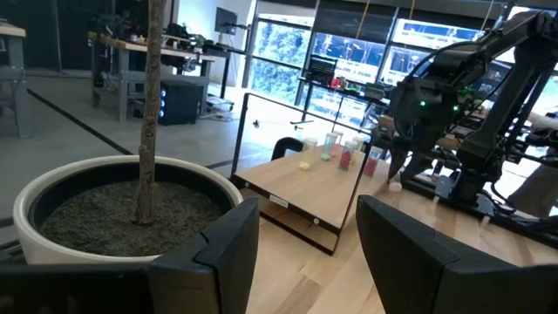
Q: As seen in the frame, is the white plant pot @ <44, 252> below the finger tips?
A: Yes.
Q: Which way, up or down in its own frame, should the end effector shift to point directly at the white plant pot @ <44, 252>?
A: Move the gripper down.
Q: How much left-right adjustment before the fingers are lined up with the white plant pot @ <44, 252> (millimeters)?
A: It's 122 mm left.
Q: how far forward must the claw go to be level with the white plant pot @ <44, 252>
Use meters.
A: 0.012 m.
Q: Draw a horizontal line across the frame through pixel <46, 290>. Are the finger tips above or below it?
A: The finger tips appear above pixel <46, 290> in the frame.
